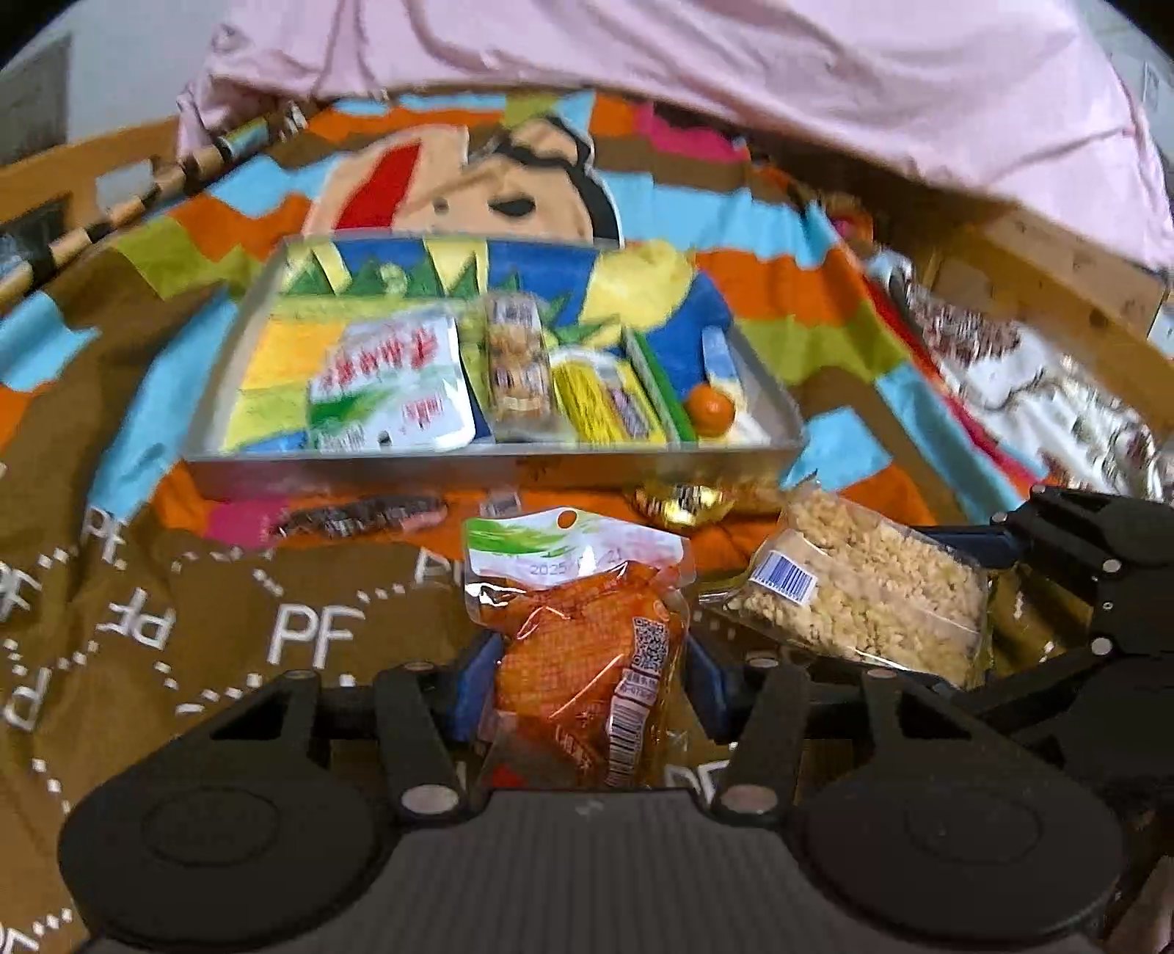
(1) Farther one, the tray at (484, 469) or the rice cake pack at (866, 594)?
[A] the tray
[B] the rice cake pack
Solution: A
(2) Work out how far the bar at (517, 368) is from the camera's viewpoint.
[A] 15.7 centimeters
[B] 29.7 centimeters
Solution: B
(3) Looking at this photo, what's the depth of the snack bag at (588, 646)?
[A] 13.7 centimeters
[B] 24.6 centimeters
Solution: A
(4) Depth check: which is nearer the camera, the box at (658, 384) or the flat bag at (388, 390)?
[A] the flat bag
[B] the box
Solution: A
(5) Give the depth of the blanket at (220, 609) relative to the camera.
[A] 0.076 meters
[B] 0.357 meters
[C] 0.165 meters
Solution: C
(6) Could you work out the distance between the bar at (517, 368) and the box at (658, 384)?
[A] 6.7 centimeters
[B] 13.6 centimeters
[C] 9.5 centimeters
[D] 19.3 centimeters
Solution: C
